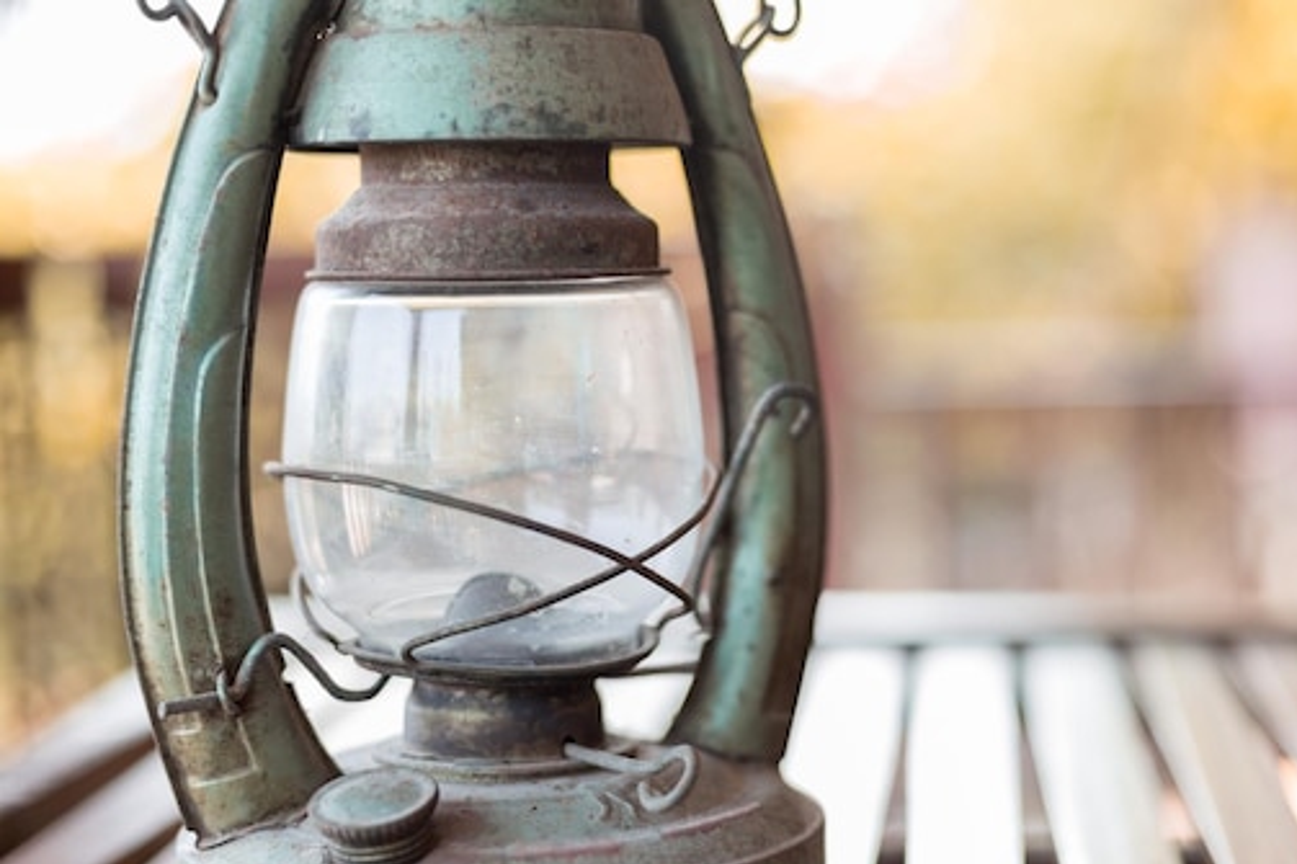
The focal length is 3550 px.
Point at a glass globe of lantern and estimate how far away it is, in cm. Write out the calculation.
Position in the image: (496, 465)
Endpoints: (284, 460), (707, 475)
Size in the image = √((707 - 284)² + (475 - 460)²) = 423 px
Actual size ≈ 8.7 cm
Distance from the camera = focal length × actual size / size in the image = 3550 × 8.7 / 423 = 73.0 cm
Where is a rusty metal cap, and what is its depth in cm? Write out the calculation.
Position in the image: (486, 217)
Endpoints: (321, 225), (648, 217)
Size in the image = √((648 - 321)² + (225 - 217)²) = 327 px
Actual size ≈ 6.6 cm
Distance from the camera = focal length × actual size / size in the image = 3550 × 6.6 / 327 = 71.7 cm
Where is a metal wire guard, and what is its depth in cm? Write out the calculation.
Position in the image: (576, 540)
Endpoints: (313, 628), (813, 416)
Size in the image = √((813 - 313)² + (628 - 416)²) = 543 px
Actual size ≈ 11.4 cm
Distance from the camera = focal length × actual size / size in the image = 3550 × 11.4 / 543 = 74.5 cm
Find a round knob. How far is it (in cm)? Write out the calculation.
Position in the image: (375, 818)
Endpoints: (318, 829), (437, 803)
Size in the image = √((437 - 318)² + (829 - 803)²) = 122 px
Actual size ≈ 2.4 cm
Distance from the camera = focal length × actual size / size in the image = 3550 × 2.4 / 122 = 69.8 cm
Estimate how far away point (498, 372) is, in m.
0.72
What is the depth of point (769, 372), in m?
0.76
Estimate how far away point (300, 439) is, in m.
0.73
